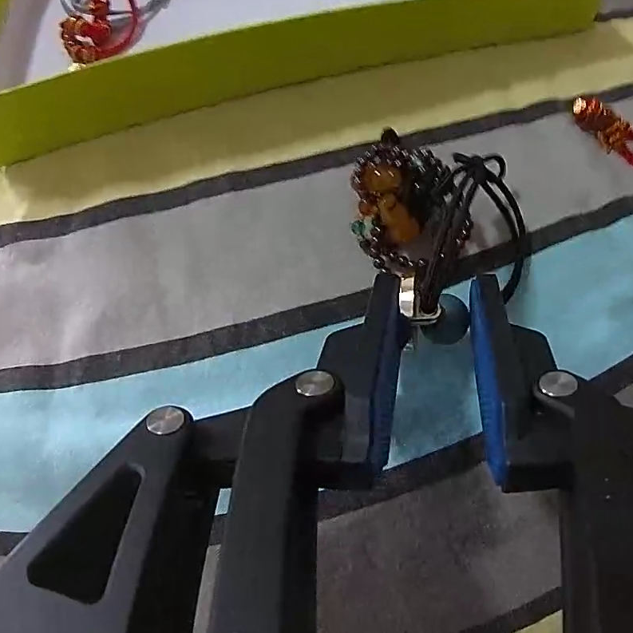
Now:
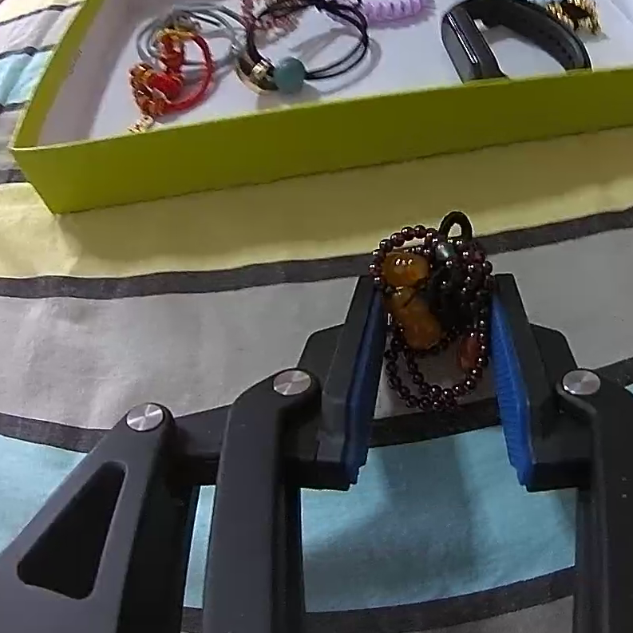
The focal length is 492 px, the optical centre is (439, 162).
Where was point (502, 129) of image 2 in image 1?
[408, 45]
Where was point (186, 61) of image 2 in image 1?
[111, 11]
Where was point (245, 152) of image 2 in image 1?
[183, 78]
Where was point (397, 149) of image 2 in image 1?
[316, 67]
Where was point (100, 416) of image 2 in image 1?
[72, 346]
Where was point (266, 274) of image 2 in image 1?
[211, 188]
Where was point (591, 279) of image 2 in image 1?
[499, 165]
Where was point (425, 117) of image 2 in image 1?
[342, 35]
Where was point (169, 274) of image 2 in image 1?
[120, 201]
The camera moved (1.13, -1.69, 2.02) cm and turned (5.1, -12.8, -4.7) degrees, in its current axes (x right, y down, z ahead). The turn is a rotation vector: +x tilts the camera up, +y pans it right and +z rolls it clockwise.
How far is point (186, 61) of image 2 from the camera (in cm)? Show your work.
In image 1: (111, 11)
Lens distortion: too large to triangulate
Estimated depth: about 19.2 cm
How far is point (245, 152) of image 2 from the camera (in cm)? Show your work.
In image 1: (183, 78)
Lens distortion: too large to triangulate
Estimated depth: about 14.5 cm
